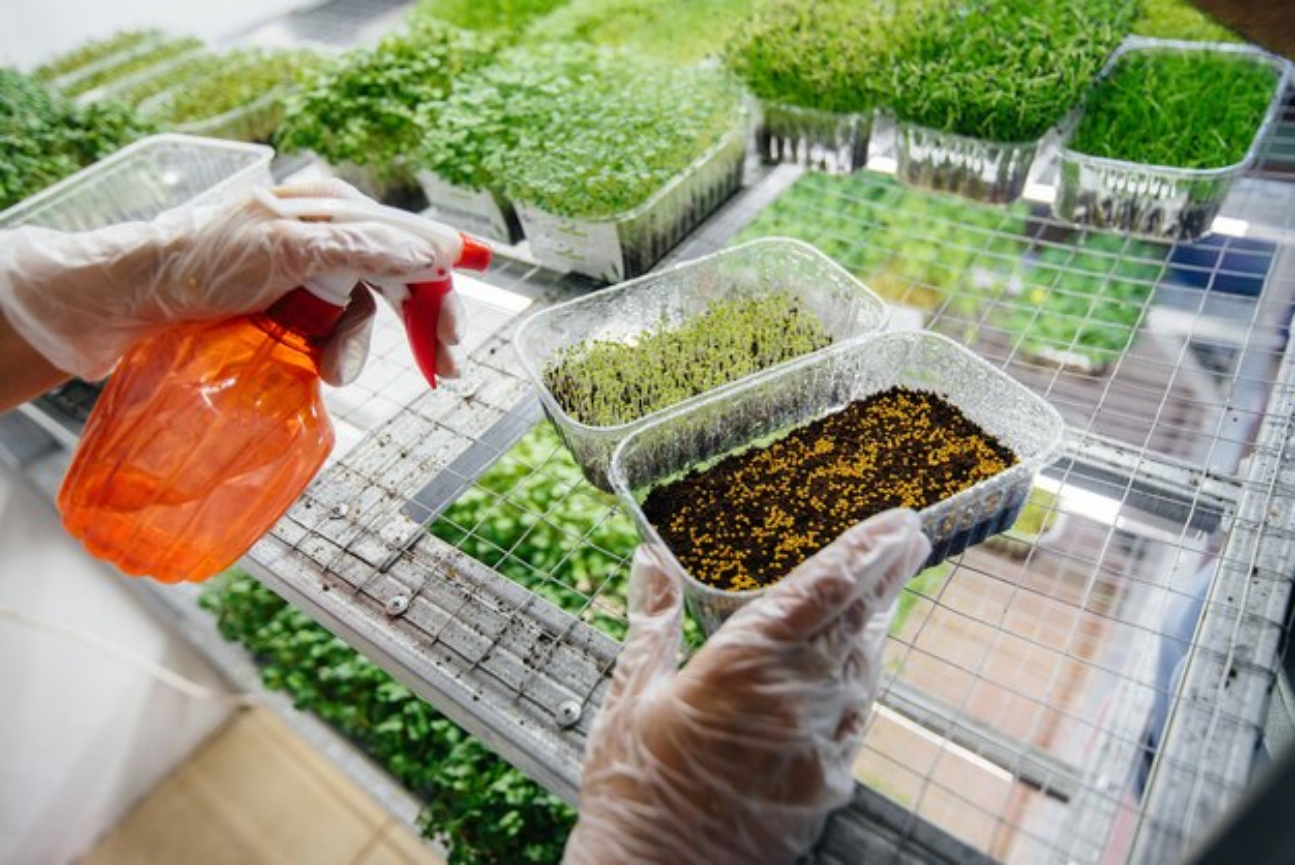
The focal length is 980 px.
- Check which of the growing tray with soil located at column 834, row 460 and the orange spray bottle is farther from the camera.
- The growing tray with soil
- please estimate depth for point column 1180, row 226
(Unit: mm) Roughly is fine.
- Approximately 440 mm
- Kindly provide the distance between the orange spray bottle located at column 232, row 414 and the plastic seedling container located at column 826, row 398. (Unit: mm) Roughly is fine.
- Approximately 233 mm
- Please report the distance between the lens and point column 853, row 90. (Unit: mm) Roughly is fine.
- Approximately 492 mm
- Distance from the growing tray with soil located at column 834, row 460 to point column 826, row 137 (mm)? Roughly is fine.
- Approximately 216 mm
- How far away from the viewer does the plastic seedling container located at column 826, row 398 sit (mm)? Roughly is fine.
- Approximately 415 mm
